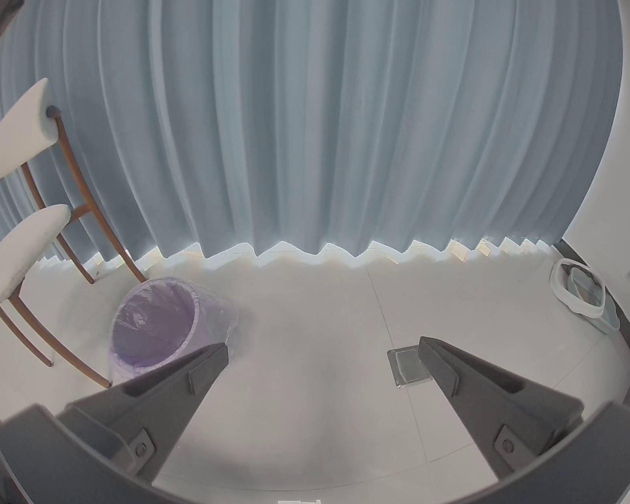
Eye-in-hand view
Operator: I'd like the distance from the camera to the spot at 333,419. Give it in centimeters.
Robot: approximately 43.1 centimeters
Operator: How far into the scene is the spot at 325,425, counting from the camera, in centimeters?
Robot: approximately 42.1 centimeters
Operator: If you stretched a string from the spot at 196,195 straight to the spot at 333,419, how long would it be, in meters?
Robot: approximately 0.775 meters
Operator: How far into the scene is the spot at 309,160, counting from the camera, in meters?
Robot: approximately 0.587 meters
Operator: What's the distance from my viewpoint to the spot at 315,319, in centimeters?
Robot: approximately 65.7 centimeters
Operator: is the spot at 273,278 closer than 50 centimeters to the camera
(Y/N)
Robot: N
